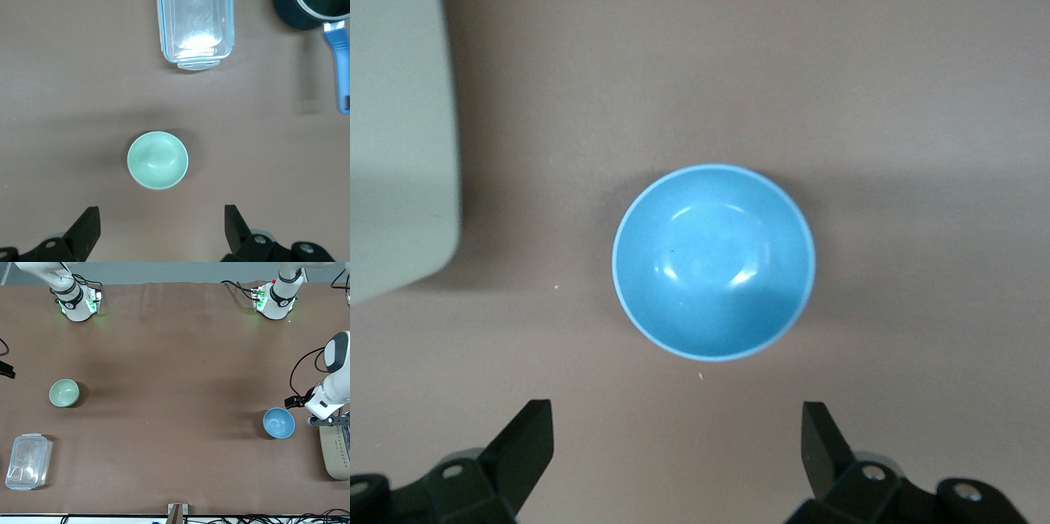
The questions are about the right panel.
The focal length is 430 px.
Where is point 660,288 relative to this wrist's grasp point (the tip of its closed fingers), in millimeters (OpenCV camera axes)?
(-23, -45, 158)

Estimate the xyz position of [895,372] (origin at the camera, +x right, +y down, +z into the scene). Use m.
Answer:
(0.162, 0.090, 0.357)

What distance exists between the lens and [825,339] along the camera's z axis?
0.35 meters

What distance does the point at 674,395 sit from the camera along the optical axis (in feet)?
1.20

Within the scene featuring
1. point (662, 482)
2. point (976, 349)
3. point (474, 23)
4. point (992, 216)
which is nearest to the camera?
point (474, 23)

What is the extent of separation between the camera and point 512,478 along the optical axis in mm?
122

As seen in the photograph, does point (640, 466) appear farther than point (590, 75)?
Yes

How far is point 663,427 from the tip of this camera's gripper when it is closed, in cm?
22.2

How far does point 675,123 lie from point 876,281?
0.661 ft

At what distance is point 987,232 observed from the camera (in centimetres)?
33.1

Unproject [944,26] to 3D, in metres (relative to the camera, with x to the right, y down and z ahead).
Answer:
(0.172, -0.172, 0.300)

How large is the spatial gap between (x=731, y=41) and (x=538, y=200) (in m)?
0.19

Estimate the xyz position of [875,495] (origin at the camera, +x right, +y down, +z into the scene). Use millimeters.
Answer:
(40, 53, 98)

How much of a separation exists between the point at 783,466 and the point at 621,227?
10.18 inches

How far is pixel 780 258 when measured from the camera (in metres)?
0.31

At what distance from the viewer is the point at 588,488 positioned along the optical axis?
0.38 meters

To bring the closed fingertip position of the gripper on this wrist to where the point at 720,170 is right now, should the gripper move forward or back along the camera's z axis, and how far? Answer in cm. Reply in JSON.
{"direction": "forward", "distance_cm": 11.6}

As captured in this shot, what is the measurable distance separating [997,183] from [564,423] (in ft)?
1.33

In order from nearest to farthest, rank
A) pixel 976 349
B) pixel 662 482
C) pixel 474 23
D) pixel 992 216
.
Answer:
pixel 474 23, pixel 992 216, pixel 976 349, pixel 662 482

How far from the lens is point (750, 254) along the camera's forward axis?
0.32 metres

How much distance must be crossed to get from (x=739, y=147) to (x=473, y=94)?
20.2 centimetres

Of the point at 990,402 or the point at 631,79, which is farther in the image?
the point at 990,402

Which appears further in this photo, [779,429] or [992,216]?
[779,429]

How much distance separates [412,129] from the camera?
0.825ft

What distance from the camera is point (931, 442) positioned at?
0.37 meters

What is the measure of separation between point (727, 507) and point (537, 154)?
347 millimetres

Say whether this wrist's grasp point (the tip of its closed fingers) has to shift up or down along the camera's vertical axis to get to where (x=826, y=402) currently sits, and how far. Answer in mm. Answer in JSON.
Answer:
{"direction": "down", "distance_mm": 56}
